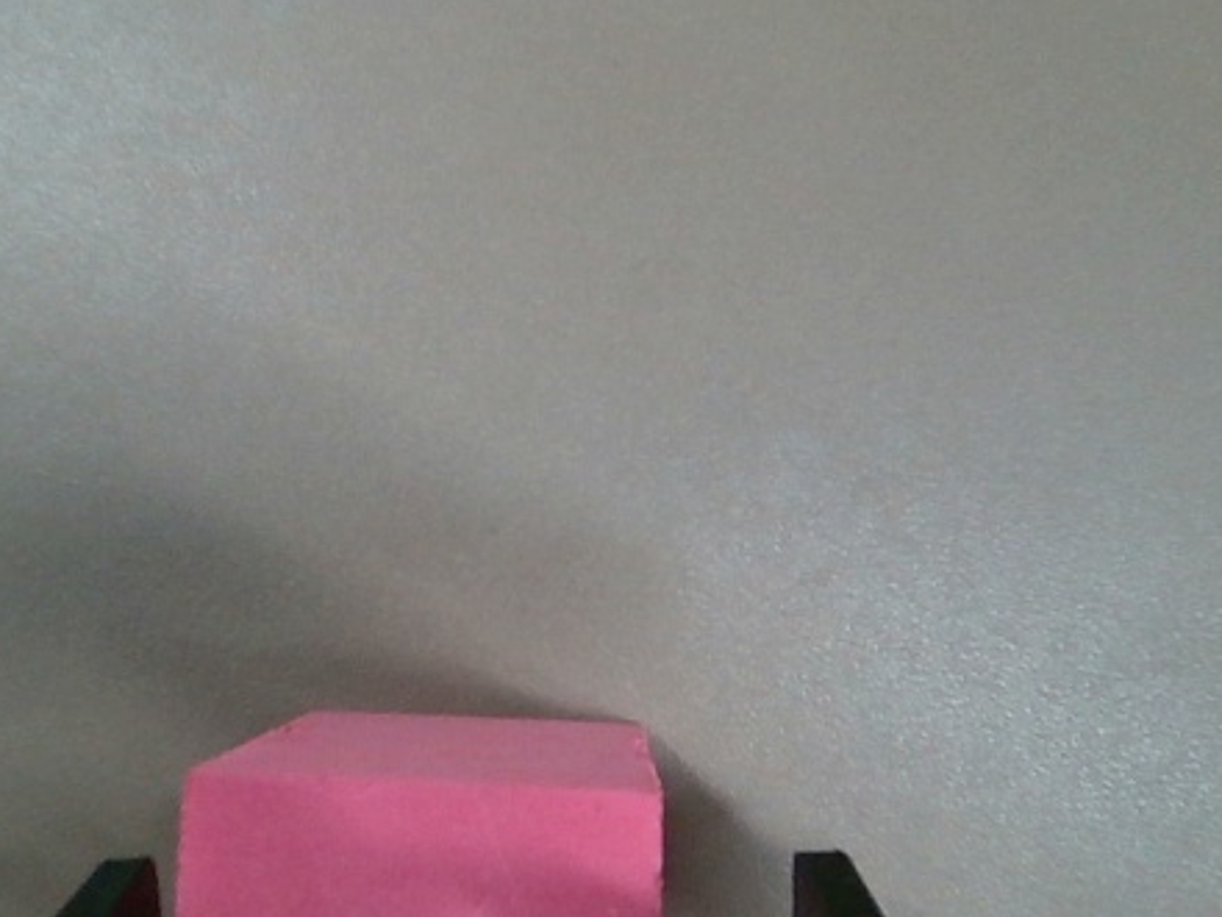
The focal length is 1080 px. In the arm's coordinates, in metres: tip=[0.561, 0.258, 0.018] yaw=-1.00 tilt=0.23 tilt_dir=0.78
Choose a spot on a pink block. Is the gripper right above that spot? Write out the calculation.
Pink block: at (417, 912)
Where the gripper would land: (479, 870)
Error right in the picture ≈ -0.005 m
Error up in the picture ≈ 0.004 m
Picture right, in the arm's axes = (cos(yaw), sin(yaw)) = (cos(-1.00), sin(-1.00)) = (0.540, -0.841)
Picture up, in the arm's axes = (-sin(yaw), cos(yaw)) = (0.841, 0.540)
Move = error right × picture right + error up × picture up = -0.005 × (0.540, -0.841) + 0.004 × (0.841, 0.540) = (0.001, 0.006) m
Goal = tip + move = (0.561, 0.258) + (0.001, 0.006) = (0.562, 0.264) m
Distance to move = √(0.001² + 0.006²) = 0.006 m
Lined up (within 0.02 m)? 0.006 < 0.02, so yes
